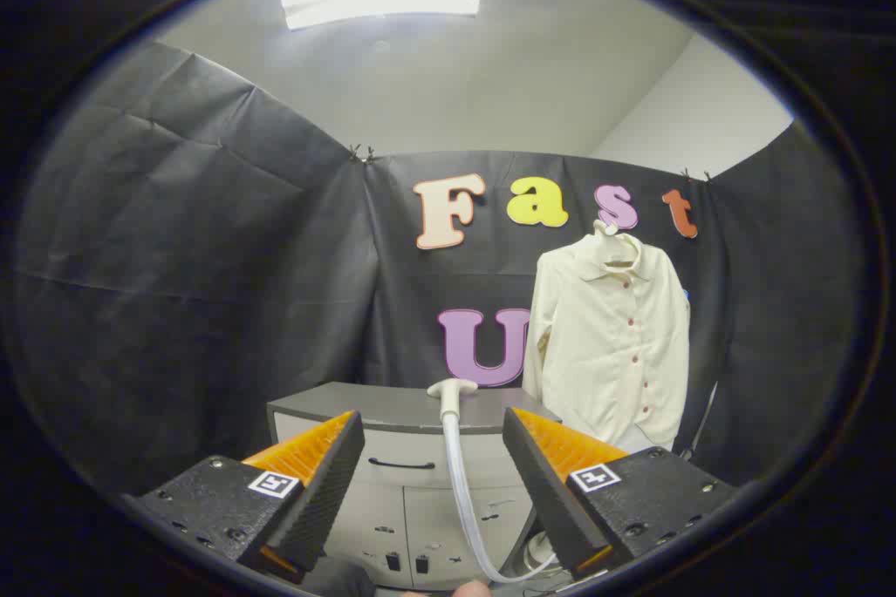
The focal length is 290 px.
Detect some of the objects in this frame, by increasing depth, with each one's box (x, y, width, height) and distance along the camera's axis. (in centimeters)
cream button-up shirt: [523, 224, 167, 228], 54.8 cm
purple letter: [438, 309, 92, 77], 93.5 cm
purple letter: [594, 185, 44, 44], 95.9 cm
yellow letter: [507, 177, 62, 50], 98.1 cm
orange letter: [413, 173, 72, 76], 99.9 cm

